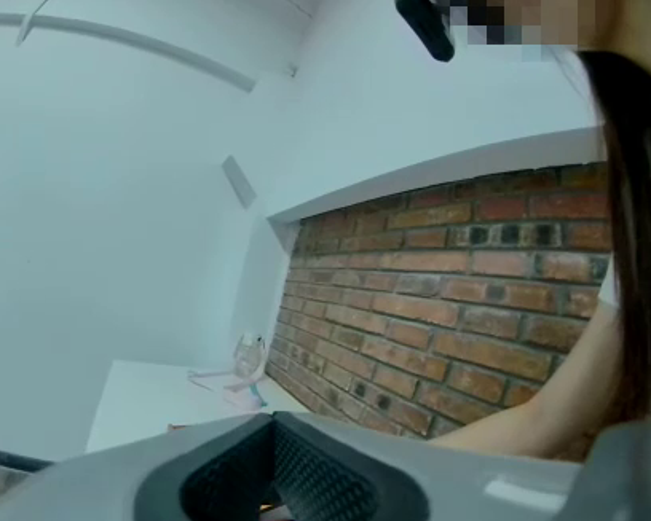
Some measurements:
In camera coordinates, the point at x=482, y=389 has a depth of 39.5 cm.
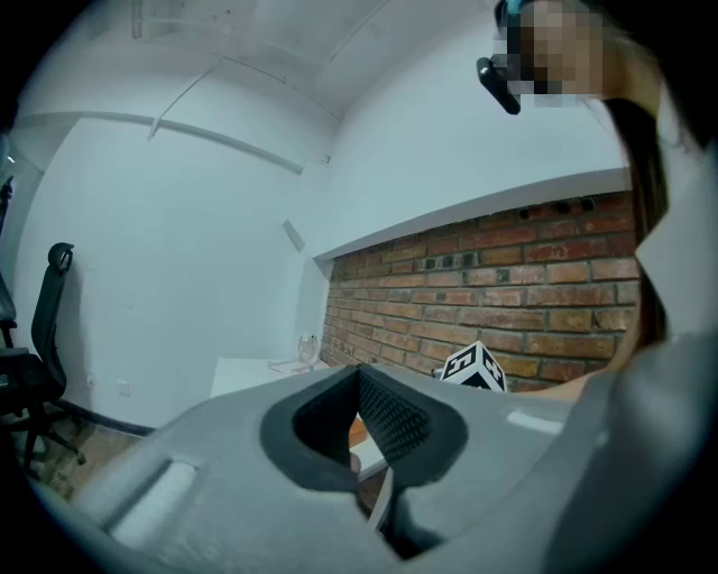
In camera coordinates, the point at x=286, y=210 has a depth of 113.4 cm.
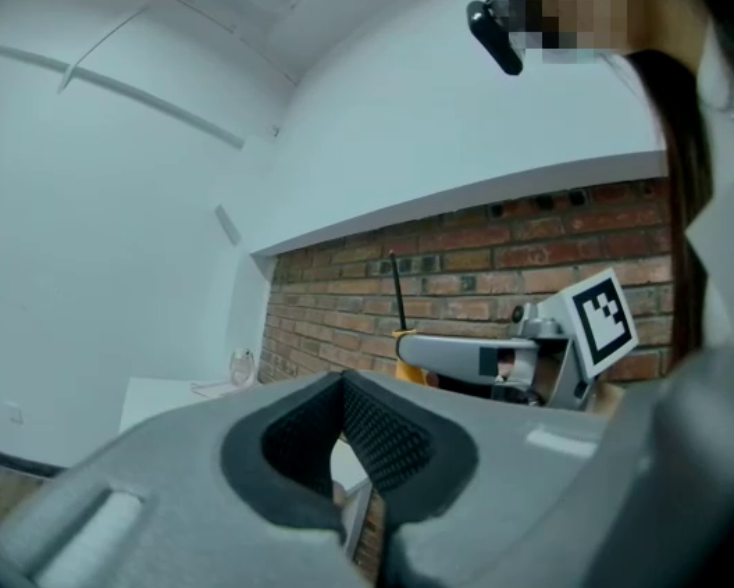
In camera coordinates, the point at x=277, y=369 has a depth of 90.4 cm.
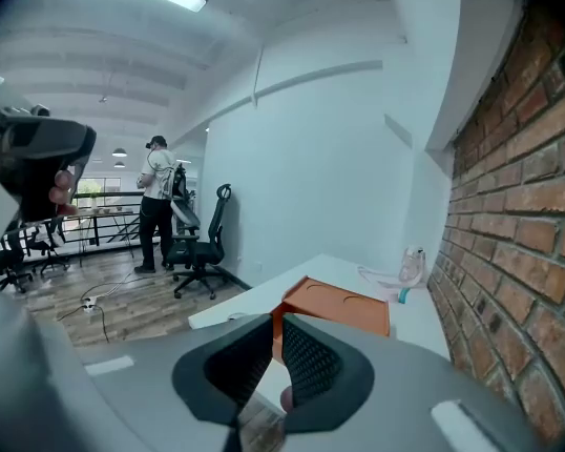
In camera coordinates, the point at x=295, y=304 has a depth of 33.9 cm.
